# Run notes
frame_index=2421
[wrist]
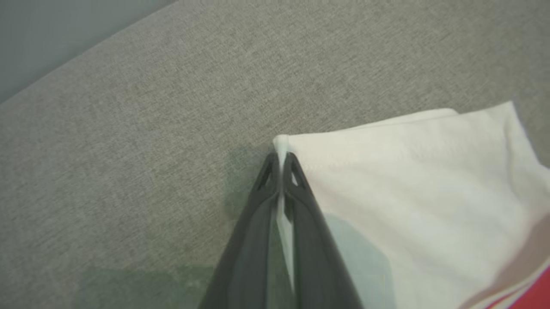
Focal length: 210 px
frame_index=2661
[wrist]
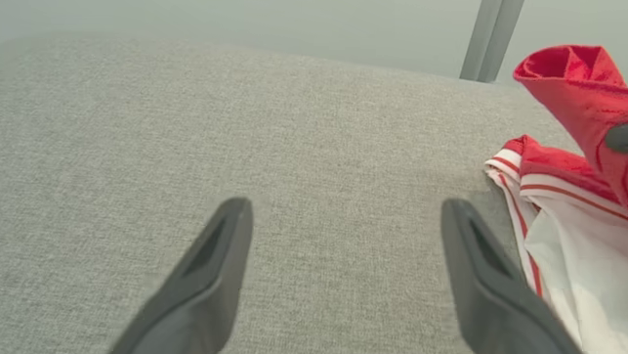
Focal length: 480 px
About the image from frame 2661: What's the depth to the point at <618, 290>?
225mm.
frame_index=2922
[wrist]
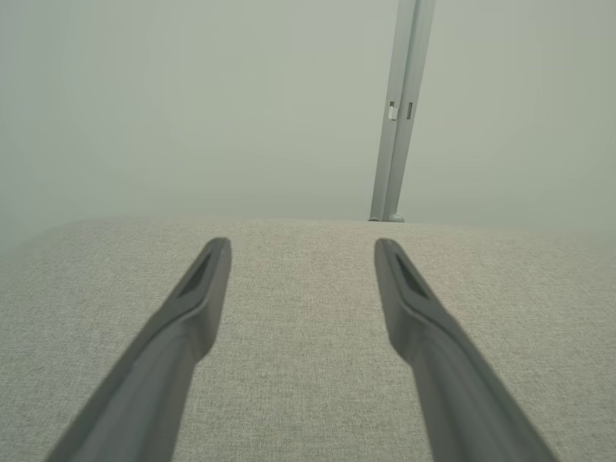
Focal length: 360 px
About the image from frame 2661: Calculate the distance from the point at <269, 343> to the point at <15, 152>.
212mm.
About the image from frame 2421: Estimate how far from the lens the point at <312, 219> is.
67mm.
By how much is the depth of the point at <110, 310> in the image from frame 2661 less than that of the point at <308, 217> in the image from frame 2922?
657mm.
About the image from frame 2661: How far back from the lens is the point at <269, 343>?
211mm.
